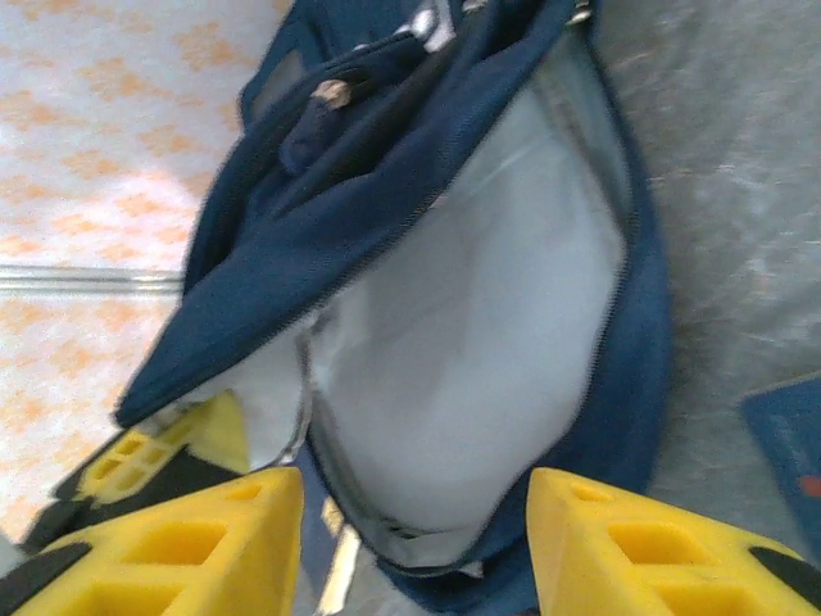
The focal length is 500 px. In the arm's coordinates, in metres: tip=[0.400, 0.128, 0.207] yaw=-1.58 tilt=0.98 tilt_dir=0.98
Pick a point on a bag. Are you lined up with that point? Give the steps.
Bag: at (426, 298)
Where the gripper would land if it went straight down: (757, 394)
Offset right in the image ~ -0.174 m
Offset up in the image ~ 0.044 m
Image right, in the arm's axes = (cos(yaw), sin(yaw)) = (cos(-1.58), sin(-1.58)) = (-0.009, -1.000)
Image up, in the arm's axes = (-sin(yaw), cos(yaw)) = (1.000, -0.009)
Move = offset right * image right + offset up * image up = -0.174 * (-0.009, -1.000) + 0.044 * (1.000, -0.009) = (0.046, 0.174) m
Goal = tip + move = (0.400, 0.128) + (0.046, 0.174) = (0.446, 0.302) m
Length of the move = sqrt(0.046**2 + 0.174**2) = 0.180 m
Lined up (within 0.02 m)? 0.180 >= 0.02, so no
